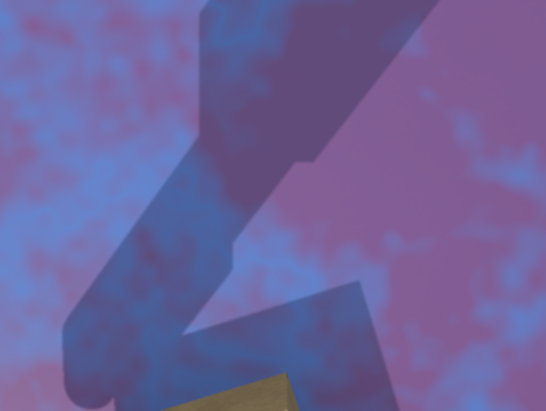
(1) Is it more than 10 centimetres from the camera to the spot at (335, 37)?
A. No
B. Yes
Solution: B
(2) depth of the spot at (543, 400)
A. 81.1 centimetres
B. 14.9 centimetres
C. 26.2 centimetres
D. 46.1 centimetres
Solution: B
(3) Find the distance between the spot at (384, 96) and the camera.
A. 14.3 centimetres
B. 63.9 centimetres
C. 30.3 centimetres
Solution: A
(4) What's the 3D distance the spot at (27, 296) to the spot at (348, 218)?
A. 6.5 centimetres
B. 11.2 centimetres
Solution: A
